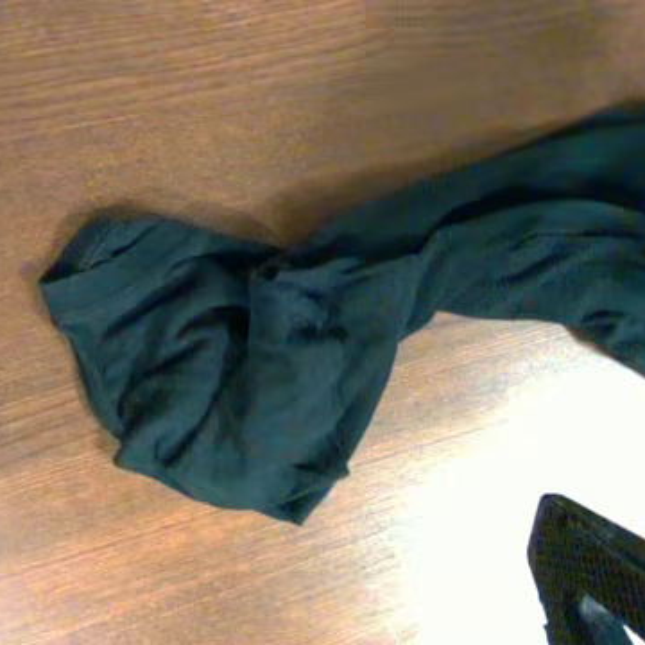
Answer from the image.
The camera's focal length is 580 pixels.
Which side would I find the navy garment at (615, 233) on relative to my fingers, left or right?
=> right
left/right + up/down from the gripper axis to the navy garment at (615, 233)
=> right 23.5 centimetres / down 4.0 centimetres
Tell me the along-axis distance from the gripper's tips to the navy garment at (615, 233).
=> 29.2 centimetres
